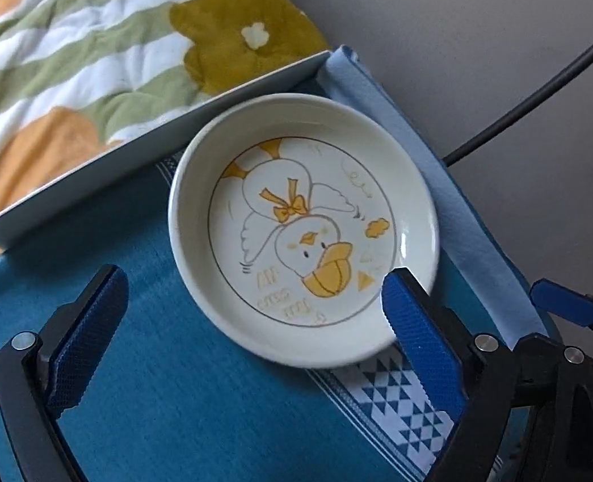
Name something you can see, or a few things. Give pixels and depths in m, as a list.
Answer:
- duck plate [302,226]: 0.225 m

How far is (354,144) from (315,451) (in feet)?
0.682

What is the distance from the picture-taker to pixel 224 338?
0.647 ft

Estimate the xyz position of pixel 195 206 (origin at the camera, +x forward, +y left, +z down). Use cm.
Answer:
(19.5, 5.8, -1.9)

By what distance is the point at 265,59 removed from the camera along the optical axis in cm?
47.6

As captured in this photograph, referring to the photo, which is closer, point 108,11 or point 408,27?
point 108,11

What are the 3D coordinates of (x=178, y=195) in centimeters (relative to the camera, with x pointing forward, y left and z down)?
(17.8, 6.3, -2.4)

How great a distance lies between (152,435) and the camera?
168 millimetres

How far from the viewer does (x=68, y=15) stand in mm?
389

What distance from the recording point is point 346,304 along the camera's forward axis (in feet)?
0.723

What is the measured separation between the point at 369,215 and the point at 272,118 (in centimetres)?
9.5

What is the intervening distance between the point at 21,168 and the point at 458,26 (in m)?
0.684

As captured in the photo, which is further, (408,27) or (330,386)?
(408,27)

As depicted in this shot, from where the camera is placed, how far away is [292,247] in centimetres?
21.9

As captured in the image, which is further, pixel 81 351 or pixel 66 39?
pixel 66 39

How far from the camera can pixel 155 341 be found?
7.18 inches

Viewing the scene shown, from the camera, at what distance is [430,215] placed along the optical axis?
22.6 cm

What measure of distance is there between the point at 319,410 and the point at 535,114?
54.7cm
